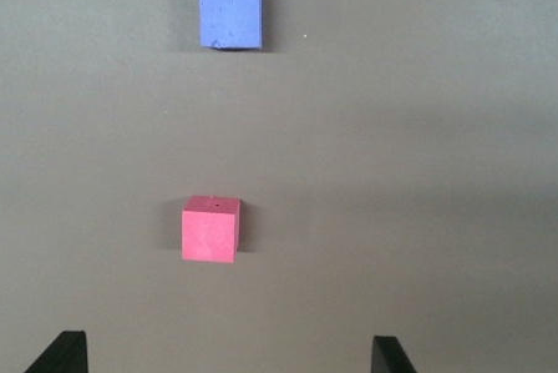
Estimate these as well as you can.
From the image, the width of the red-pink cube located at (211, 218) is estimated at 6 centimetres.
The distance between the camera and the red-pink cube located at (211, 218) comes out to 54 centimetres.
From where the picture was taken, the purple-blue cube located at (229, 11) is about 49 centimetres away.
